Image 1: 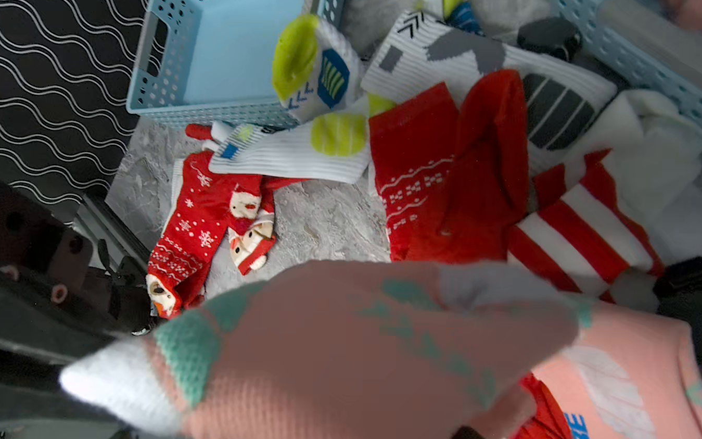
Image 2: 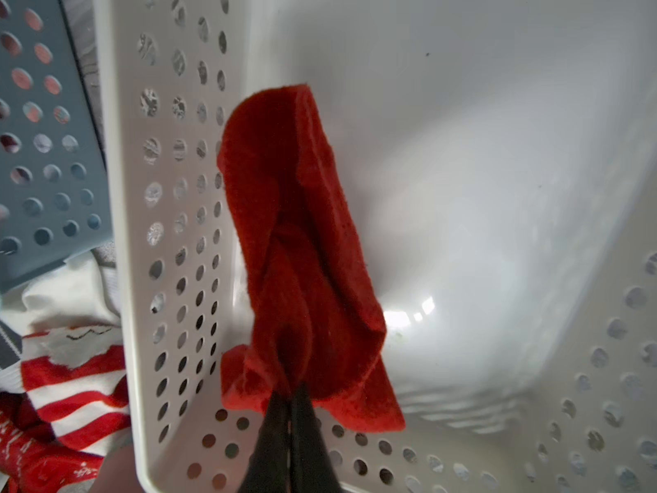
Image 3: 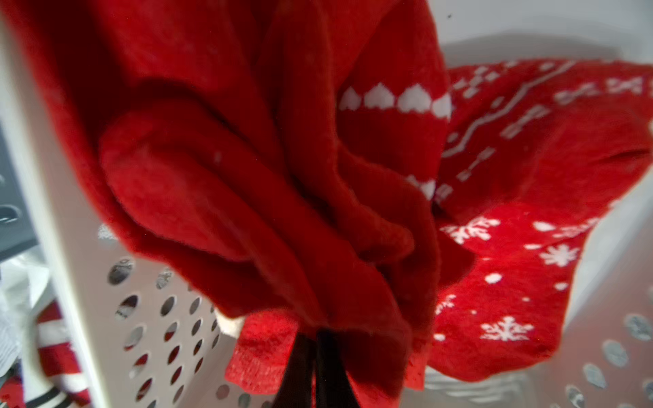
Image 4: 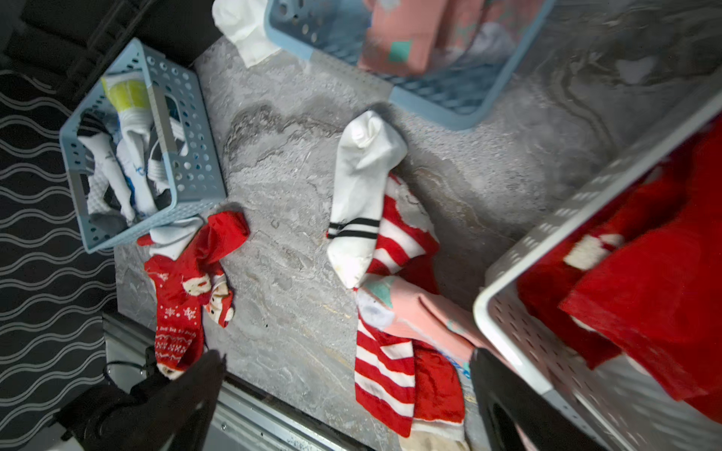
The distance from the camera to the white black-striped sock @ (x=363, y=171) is 25 centimetres.
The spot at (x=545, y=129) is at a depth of 21 centimetres.
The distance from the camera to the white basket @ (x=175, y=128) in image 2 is 10 centimetres.
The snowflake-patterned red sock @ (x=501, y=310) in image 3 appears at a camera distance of 12 centimetres.
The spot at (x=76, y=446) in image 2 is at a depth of 18 centimetres.
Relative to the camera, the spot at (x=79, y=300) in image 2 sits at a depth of 18 centimetres.
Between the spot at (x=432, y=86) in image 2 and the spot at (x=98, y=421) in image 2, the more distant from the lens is the spot at (x=98, y=421) in image 2.
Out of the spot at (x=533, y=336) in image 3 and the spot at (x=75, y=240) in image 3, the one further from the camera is the spot at (x=533, y=336) in image 3.
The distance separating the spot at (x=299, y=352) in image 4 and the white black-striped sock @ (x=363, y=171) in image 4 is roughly 25 centimetres.
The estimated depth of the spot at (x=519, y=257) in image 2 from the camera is 15 centimetres.
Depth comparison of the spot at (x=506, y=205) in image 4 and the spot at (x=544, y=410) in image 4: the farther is the spot at (x=506, y=205) in image 4.
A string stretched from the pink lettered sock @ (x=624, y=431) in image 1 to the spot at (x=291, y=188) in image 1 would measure 35 centimetres.
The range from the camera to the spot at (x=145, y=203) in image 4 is 41 centimetres.
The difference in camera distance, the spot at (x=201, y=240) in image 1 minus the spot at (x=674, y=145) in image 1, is 17 centimetres.
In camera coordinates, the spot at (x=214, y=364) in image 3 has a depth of 15 centimetres.
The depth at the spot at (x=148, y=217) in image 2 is 9 centimetres.
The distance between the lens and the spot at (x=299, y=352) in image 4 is 35 centimetres.
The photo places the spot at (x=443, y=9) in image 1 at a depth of 36 centimetres.
